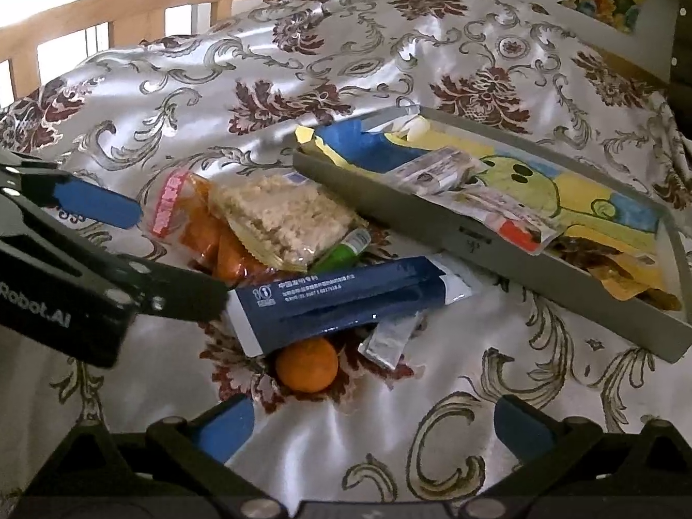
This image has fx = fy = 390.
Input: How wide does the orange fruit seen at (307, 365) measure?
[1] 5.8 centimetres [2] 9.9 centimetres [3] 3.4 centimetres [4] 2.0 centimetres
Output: 3
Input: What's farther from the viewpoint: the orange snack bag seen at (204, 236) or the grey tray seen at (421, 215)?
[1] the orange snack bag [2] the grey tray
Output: 2
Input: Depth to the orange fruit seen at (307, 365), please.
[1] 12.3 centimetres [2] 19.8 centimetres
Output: 2
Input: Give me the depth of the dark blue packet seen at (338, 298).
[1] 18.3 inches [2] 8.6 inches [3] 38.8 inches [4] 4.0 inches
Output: 2
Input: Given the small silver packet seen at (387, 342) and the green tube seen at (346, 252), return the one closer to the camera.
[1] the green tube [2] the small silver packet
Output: 2
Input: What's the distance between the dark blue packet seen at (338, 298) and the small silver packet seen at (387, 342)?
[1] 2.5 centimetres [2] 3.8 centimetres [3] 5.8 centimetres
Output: 2
